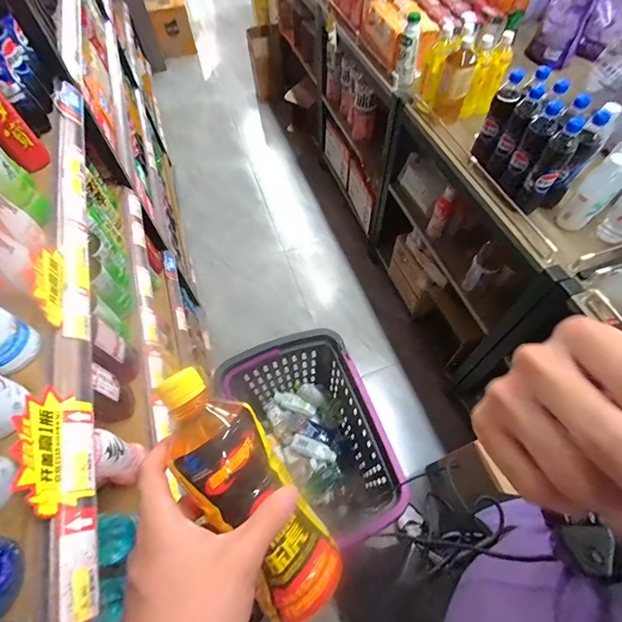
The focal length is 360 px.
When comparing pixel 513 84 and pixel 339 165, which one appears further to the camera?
pixel 339 165

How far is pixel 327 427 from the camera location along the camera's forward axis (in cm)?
133.7

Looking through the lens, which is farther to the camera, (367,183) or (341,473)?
(367,183)

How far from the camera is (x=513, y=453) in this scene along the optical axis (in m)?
0.167

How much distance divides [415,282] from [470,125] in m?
0.565

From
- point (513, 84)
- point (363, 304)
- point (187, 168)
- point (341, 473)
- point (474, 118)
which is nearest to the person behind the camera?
point (513, 84)

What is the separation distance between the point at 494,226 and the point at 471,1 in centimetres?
95.8

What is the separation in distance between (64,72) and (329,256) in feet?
4.198

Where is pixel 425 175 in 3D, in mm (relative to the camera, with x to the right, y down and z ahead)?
(394, -464, 1215)

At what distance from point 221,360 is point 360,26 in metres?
1.426

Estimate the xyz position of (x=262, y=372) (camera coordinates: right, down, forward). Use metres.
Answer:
(-0.165, 0.210, 1.239)

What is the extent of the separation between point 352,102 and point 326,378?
1.238 metres

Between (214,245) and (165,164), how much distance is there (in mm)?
593

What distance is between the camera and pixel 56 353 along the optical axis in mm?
476

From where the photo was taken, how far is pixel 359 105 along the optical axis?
1.533 meters

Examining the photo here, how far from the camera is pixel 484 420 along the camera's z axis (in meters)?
0.186

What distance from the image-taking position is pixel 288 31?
6.696 feet

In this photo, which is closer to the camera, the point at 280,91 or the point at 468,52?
the point at 468,52

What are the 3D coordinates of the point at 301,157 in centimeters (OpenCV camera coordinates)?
(-5.5, -94.3, 219.7)

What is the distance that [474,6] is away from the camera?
50.20 inches

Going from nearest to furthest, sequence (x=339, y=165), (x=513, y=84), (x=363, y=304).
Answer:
(x=513, y=84) < (x=363, y=304) < (x=339, y=165)

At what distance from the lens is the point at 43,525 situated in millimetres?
374

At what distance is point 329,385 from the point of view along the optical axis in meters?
1.375
